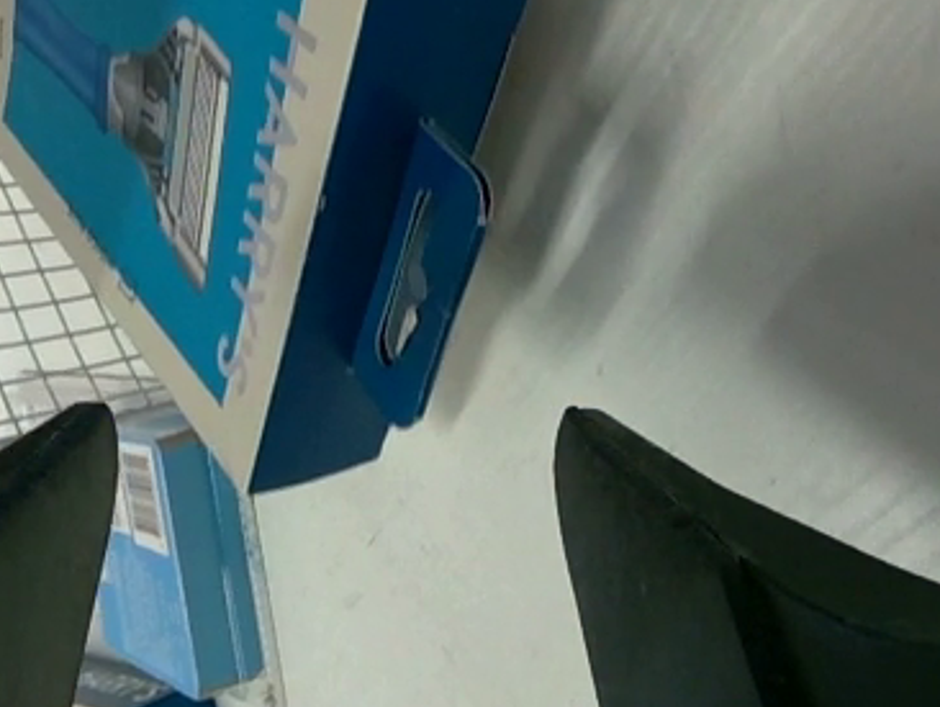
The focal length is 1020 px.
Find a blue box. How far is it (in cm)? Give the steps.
Position in the image: (178, 595)
Edges: (149, 413), (192, 695)
Span in the image = sqrt((192 - 149)^2 + (695 - 413)^2) = 285 px
True span: about 8.6 cm
Depth = focal length * true span / span in the image = 1020 * 8.6 / 285 = 30.8 cm
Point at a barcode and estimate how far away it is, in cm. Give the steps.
Position in the image: (145, 507)
Edges: (131, 448), (152, 549)
Span in the image = sqrt((152 - 131)^2 + (549 - 448)^2) = 103 px
True span: about 3.2 cm
Depth = focal length * true span / span in the image = 1020 * 3.2 / 103 = 31.7 cm
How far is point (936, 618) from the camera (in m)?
0.068
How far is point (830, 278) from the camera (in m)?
0.147
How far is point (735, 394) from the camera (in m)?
0.163
